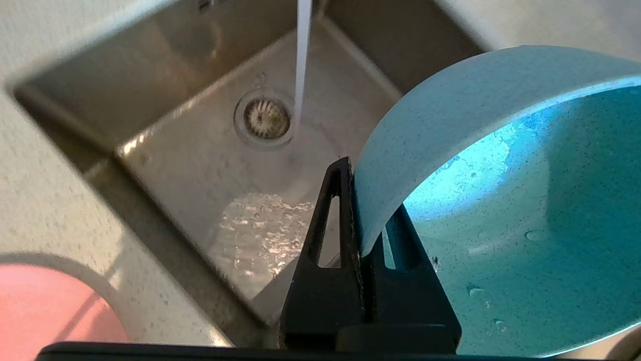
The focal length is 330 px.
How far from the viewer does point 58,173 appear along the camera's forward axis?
303 millimetres

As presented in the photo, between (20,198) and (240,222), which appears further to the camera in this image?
(240,222)

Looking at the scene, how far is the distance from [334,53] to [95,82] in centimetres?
41.3

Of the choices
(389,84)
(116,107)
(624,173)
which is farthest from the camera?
(389,84)

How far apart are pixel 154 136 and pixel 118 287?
301 millimetres

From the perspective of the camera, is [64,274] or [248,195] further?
[248,195]

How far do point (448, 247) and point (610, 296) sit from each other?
71 millimetres

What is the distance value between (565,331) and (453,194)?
0.259 feet

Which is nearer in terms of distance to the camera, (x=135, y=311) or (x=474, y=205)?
(x=474, y=205)

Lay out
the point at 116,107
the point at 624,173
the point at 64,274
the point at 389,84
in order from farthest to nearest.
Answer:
the point at 389,84, the point at 116,107, the point at 64,274, the point at 624,173

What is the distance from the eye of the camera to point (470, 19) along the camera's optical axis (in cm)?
44.2

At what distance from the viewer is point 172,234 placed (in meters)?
0.478

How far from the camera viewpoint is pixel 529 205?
16.9 cm

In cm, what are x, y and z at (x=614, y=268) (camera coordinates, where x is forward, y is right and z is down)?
(14.6, 13.3, 3.8)

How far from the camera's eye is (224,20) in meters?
0.461

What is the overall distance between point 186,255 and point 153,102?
233mm

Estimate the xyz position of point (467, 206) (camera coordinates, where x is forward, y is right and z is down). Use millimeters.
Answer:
(175, 79, 11)

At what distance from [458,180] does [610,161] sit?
6.2cm

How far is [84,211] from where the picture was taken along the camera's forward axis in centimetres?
29.9

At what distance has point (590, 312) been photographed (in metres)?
0.147

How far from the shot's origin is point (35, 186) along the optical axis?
0.297 metres

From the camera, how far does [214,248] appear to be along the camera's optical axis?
1.651ft

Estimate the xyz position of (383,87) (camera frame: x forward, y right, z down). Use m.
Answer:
(0.622, 0.120, -0.187)
